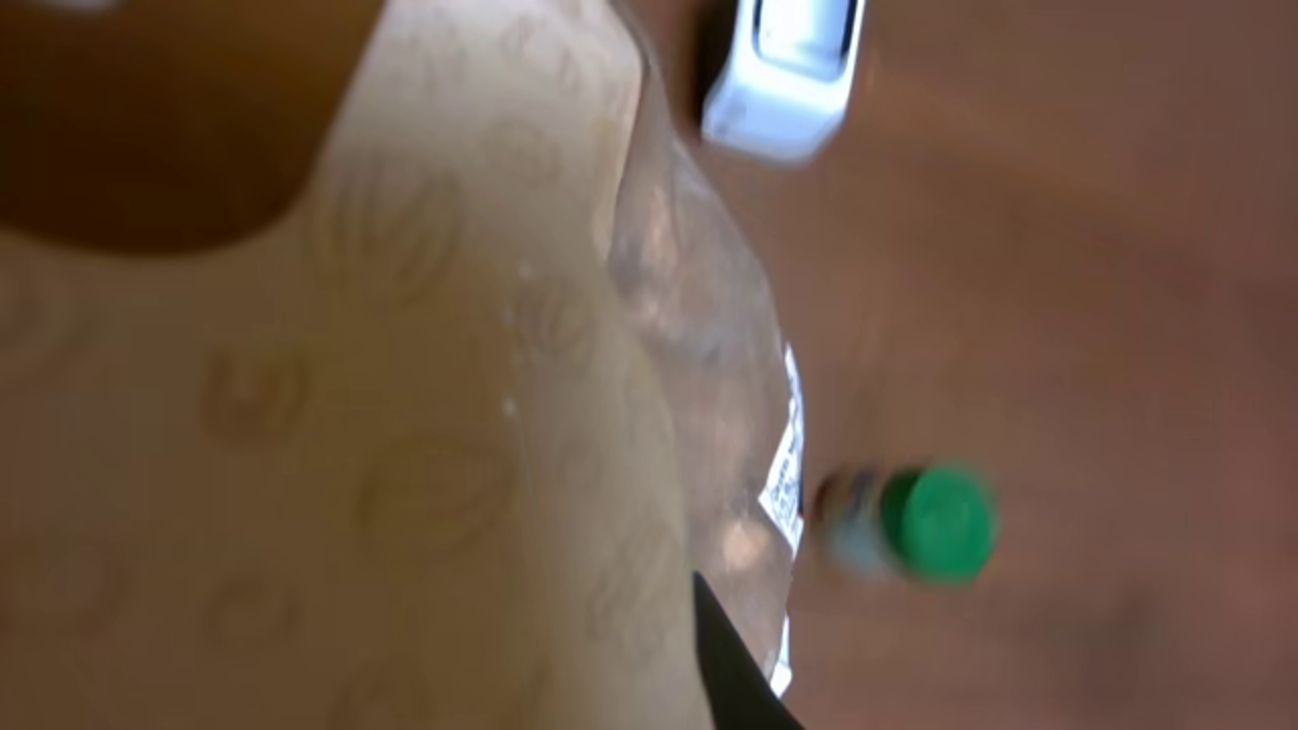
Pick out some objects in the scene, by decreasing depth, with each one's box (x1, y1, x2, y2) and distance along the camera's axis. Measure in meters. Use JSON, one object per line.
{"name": "white plastic box", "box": [702, 0, 866, 164], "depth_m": 0.415}
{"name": "green capped bottle", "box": [817, 464, 998, 584], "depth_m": 0.358}

